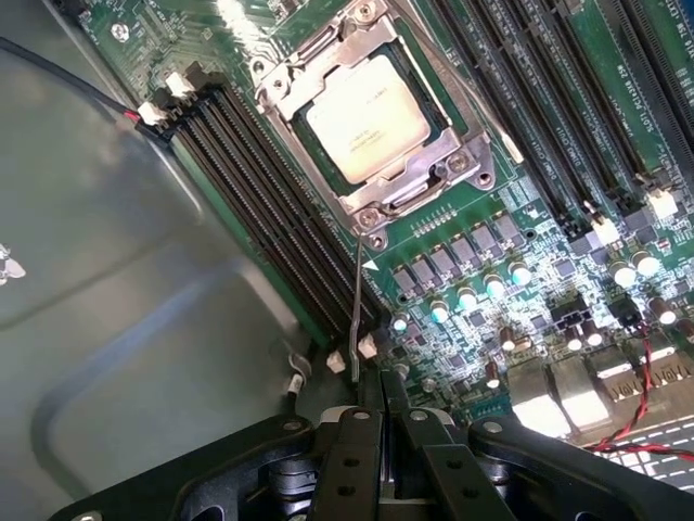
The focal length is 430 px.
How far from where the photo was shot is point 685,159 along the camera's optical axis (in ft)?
0.52

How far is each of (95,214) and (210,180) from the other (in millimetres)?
61

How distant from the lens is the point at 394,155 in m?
0.18

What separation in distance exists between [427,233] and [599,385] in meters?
0.10

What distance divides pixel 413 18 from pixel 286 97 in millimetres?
60

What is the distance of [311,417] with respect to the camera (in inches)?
8.24

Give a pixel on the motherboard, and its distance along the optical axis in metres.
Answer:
(543,262), 0.192 metres

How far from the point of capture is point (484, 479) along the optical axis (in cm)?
7.8

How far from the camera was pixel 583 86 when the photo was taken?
16.0 centimetres

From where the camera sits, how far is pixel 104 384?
0.14 metres

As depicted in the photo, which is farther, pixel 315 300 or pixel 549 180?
pixel 315 300

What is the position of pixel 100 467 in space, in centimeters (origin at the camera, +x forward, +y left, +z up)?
(12.4, 7.2, -5.9)

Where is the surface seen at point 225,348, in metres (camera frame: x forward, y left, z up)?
(0.190, 0.054, -0.037)

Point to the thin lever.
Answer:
[357, 303]

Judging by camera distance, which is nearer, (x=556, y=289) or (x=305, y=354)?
(x=556, y=289)

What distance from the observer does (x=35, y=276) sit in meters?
0.13

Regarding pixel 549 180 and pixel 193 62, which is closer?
pixel 549 180

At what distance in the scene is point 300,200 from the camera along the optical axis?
20.4 cm
